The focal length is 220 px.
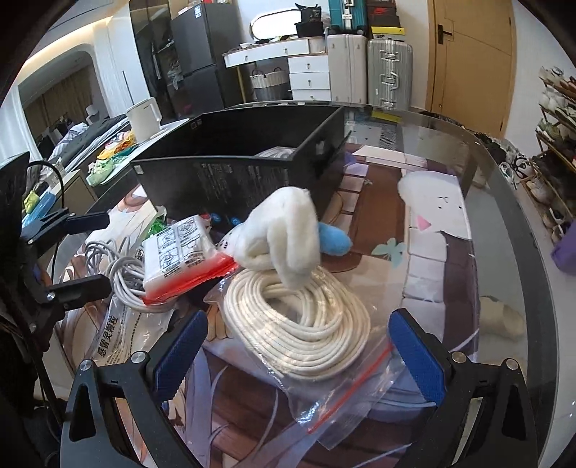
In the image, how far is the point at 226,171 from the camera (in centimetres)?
12.1

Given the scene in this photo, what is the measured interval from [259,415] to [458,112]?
8.235ft

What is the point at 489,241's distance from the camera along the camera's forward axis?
0.358 metres

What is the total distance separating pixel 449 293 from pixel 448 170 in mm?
185

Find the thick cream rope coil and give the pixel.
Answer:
(299,324)

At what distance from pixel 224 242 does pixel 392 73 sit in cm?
178.1

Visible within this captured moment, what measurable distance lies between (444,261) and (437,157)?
229 millimetres

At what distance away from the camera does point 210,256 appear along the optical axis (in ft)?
0.395

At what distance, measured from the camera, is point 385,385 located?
95 mm

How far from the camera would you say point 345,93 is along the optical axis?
1429 mm

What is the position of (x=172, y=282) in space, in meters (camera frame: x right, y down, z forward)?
(-0.072, 0.019, 0.110)

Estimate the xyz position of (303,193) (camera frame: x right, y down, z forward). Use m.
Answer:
(0.002, -0.025, 0.097)

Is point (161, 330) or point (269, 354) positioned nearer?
point (269, 354)

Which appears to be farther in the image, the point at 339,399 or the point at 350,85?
the point at 350,85

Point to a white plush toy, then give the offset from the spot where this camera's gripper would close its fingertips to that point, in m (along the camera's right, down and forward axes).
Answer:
[284,234], offset (-0.007, -0.043, -0.037)

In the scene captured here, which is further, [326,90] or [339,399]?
[326,90]

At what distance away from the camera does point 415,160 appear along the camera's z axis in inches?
9.34

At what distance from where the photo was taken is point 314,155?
129 mm

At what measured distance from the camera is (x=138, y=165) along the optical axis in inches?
5.96

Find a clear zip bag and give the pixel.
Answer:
(346, 403)
